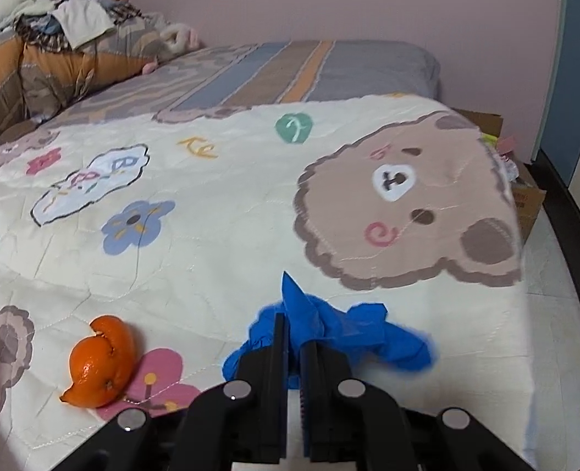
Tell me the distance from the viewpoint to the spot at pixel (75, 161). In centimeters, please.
It's 45.7 centimeters away.

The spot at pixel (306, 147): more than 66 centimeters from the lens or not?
no

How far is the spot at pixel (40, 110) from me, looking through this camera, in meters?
It's 0.900 meters away.

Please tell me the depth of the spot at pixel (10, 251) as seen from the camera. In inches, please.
Around 11.7 inches.

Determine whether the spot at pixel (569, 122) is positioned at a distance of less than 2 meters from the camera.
yes

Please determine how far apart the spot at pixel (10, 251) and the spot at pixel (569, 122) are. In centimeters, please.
About 164.7 centimeters, straight-line.

